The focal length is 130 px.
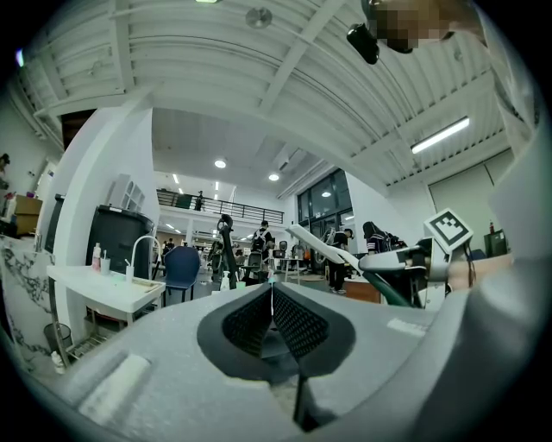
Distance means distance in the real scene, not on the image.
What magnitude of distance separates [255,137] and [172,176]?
4355 mm

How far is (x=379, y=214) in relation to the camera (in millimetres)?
3191

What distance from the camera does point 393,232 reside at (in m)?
2.774

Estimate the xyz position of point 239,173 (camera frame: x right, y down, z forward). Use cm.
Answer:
(-171.5, -229.2, 611.8)

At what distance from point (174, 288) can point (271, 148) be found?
5354mm

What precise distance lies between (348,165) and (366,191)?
2.178 meters

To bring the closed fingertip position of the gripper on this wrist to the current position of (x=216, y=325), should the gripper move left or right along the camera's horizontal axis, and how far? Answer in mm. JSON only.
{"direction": "left", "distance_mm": 36}

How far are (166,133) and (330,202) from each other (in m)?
7.182

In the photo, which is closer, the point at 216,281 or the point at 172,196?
the point at 216,281

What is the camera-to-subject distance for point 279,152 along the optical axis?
16.612 feet

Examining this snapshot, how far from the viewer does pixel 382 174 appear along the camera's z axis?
254.8cm

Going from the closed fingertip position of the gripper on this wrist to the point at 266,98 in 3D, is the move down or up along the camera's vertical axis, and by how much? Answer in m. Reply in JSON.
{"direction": "up", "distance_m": 1.485}

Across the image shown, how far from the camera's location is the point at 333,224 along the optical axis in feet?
16.492

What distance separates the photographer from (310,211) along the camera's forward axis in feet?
20.392

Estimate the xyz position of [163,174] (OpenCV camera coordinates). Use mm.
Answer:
(-5215, -2108, 4880)

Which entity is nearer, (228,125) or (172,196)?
(228,125)

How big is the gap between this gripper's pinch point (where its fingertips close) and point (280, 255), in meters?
3.069

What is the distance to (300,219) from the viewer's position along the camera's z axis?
6.742m

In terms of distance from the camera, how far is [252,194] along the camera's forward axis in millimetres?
6923

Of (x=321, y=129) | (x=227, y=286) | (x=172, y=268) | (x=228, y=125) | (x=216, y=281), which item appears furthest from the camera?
(x=228, y=125)

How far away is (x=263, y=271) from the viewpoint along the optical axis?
0.950 metres

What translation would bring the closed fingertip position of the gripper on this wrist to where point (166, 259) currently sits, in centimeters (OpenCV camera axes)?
(-123.7, 40.6, 110.4)

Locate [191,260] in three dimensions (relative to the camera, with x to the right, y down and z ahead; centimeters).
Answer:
(-96.9, 47.8, 133.6)

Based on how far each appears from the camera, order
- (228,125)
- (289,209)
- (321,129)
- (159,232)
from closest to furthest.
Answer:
(321,129) → (228,125) → (159,232) → (289,209)

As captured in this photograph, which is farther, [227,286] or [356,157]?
[356,157]

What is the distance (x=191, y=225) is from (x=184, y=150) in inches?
128.31

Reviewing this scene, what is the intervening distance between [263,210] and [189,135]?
4.858m
